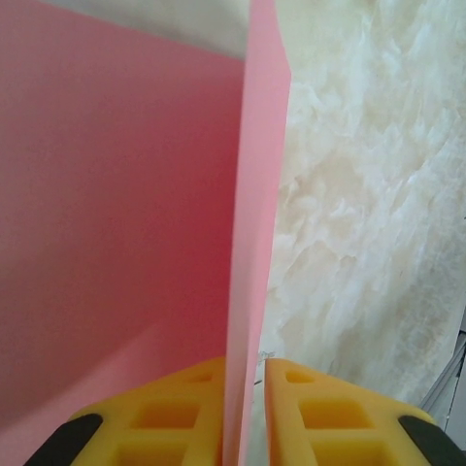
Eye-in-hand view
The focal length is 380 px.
Determine how far the end effector tips are from the pink paper near (268, 75).
roughly 85 millimetres
